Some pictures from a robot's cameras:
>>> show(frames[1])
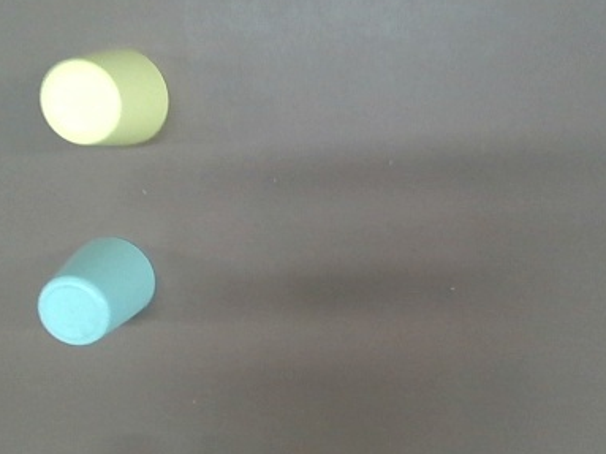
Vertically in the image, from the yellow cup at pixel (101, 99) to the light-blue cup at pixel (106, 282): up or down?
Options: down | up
down
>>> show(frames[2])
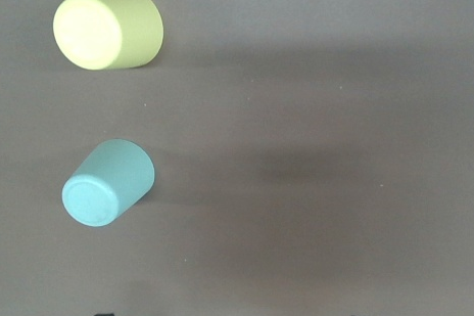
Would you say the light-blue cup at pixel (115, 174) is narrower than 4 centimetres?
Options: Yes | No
No
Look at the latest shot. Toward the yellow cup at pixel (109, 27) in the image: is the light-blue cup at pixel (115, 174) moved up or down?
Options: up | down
up
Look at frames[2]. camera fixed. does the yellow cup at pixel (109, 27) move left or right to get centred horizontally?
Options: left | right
right
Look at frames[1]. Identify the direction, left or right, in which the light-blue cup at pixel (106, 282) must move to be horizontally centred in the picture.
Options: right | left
right
